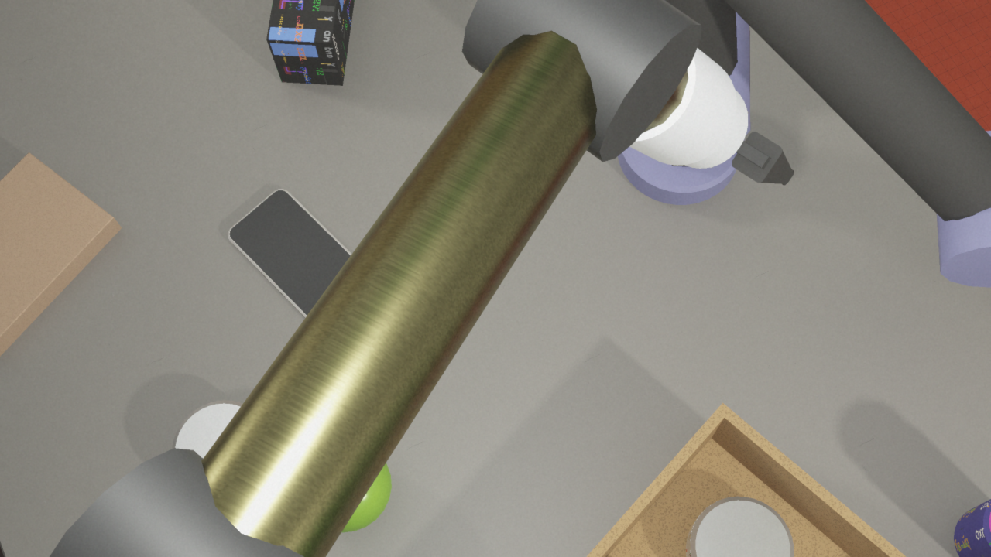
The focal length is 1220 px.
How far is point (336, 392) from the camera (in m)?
0.460
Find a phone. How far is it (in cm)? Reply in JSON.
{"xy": [289, 248], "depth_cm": 113.1}
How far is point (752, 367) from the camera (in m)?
1.091
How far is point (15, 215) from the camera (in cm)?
112.8
